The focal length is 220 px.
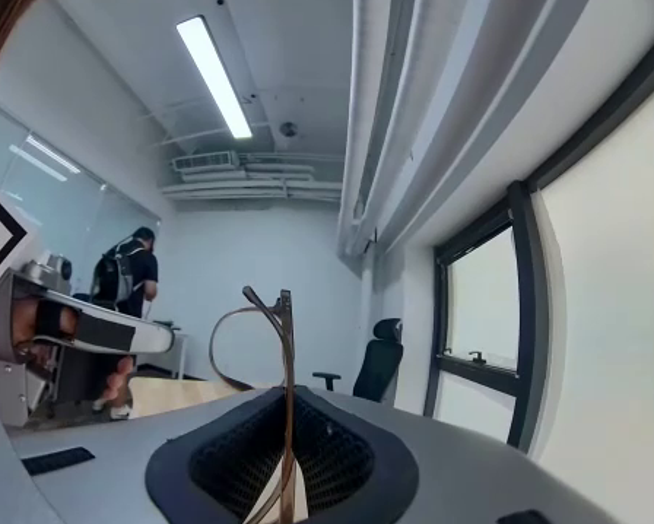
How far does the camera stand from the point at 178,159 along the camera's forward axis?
237.7 centimetres

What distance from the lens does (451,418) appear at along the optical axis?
47.50 inches

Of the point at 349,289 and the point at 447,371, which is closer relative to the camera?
the point at 447,371

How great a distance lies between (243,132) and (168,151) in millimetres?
1904

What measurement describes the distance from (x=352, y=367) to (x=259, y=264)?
1.784 meters

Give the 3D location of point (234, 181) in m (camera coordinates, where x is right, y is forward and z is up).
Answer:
(-1.177, 2.639, 1.076)

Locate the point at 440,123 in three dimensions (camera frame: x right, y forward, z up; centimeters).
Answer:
(55.0, 93.3, 65.4)

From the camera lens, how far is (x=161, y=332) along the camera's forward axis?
0.134 metres

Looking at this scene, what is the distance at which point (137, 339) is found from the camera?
0.382 ft

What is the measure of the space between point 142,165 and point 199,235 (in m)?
1.324

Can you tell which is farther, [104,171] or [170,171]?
[170,171]

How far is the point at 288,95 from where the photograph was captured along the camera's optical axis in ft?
6.649

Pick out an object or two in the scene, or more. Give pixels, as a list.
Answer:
- glasses (281, 332)

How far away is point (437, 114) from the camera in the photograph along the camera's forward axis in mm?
894

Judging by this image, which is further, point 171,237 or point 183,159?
point 171,237

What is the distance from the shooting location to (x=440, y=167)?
119.4 centimetres

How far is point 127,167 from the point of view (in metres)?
2.033

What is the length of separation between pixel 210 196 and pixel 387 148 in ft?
8.647
